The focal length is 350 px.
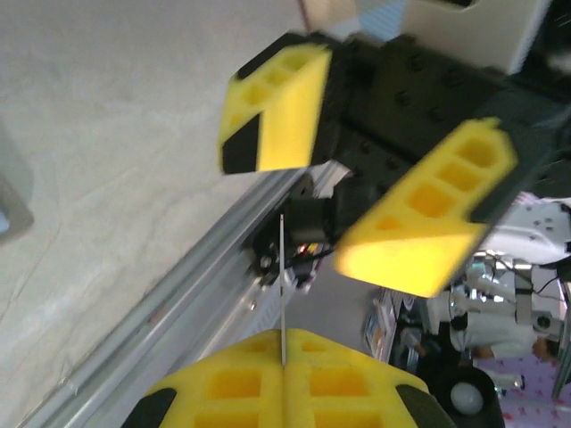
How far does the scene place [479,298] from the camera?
49.60 inches

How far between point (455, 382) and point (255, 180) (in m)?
0.728

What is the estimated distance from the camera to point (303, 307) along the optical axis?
52.2 cm

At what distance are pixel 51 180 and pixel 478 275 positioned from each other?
129.4 cm

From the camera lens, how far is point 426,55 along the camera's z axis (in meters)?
0.135

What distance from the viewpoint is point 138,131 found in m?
0.292

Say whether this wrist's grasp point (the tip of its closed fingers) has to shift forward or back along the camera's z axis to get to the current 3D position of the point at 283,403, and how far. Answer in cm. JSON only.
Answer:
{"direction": "back", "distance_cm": 3.5}

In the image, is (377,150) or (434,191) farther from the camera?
(377,150)

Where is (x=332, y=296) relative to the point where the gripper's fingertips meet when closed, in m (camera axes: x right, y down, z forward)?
(0.090, 0.107, 0.522)

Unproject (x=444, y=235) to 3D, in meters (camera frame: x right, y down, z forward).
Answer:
(0.044, 0.006, 0.093)

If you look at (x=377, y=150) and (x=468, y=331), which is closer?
(x=377, y=150)

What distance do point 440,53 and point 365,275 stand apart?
0.095m

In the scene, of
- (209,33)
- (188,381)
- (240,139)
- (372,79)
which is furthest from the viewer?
(209,33)

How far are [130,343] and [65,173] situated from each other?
5.43 inches

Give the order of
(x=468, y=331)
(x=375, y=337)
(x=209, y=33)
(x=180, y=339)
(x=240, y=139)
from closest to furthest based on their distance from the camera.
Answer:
(x=240, y=139), (x=180, y=339), (x=209, y=33), (x=375, y=337), (x=468, y=331)

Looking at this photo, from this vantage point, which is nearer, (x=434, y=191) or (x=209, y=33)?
(x=434, y=191)

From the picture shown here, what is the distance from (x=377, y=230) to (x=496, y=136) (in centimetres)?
4.9

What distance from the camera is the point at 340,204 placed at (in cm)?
40.9

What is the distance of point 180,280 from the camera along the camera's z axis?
1.055 ft

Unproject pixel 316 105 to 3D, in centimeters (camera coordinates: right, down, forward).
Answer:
(1.6, -4.8, 15.4)

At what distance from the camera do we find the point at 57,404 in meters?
0.226

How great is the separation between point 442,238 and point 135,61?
0.962 ft

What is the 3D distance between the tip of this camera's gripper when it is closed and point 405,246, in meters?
0.043

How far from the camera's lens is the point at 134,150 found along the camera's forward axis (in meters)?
0.288

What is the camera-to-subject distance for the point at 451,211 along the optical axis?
97mm

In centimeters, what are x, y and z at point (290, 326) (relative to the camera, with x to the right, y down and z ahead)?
(1.4, 15.4, 48.4)

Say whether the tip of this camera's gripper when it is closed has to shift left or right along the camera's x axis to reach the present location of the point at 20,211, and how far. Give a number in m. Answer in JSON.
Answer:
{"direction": "left", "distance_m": 0.160}
